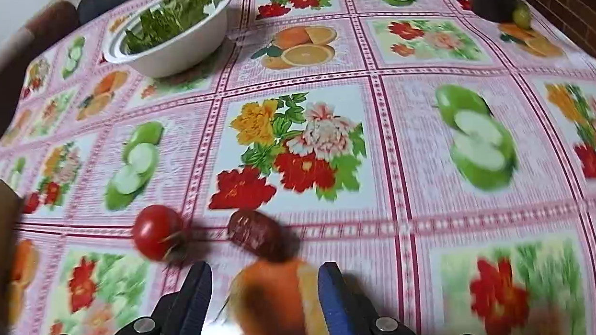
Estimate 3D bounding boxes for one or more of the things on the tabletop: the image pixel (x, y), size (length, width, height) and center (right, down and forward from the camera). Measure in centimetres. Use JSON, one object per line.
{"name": "dried red date", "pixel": [253, 231], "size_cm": [2.9, 1.8, 1.6], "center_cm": [-2.0, 3.4, 14.2]}
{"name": "red tomato", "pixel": [159, 235], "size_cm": [3.0, 2.5, 2.5], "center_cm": [-7.2, 3.8, 14.5]}

